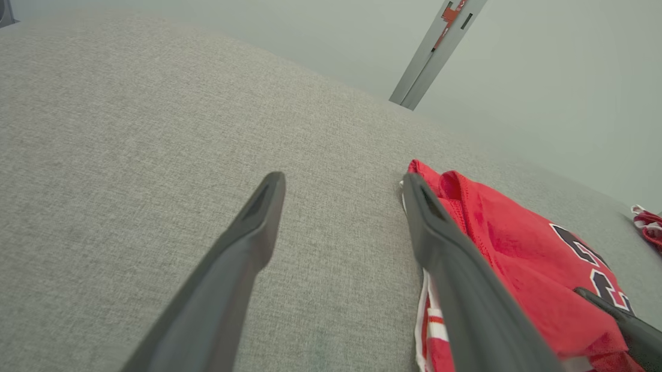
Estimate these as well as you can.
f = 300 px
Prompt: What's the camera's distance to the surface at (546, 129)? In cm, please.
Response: 75.8

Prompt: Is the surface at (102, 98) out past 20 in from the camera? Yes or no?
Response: No.

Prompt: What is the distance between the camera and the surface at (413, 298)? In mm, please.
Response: 203

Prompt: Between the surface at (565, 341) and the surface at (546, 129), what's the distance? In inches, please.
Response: 30.6

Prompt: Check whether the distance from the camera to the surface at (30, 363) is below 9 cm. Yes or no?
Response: No.

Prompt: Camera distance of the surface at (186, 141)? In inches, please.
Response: 8.7

